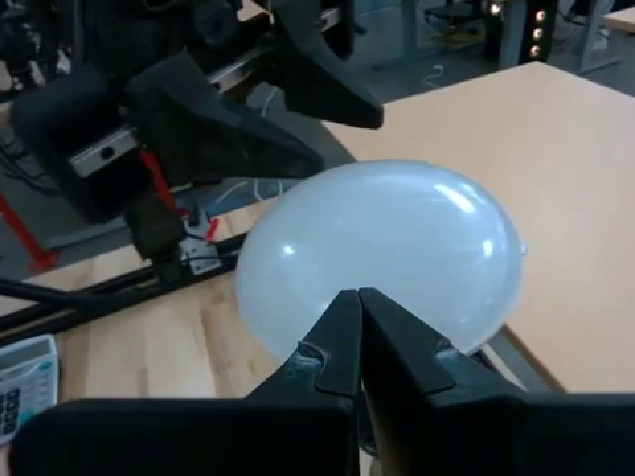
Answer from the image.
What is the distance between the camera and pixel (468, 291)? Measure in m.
0.144 m
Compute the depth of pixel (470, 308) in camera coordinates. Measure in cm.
14.2 cm
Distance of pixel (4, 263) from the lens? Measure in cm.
211.3 cm
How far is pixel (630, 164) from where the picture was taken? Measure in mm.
853 mm
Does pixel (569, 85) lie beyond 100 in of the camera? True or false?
false
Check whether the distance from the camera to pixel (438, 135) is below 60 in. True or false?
true
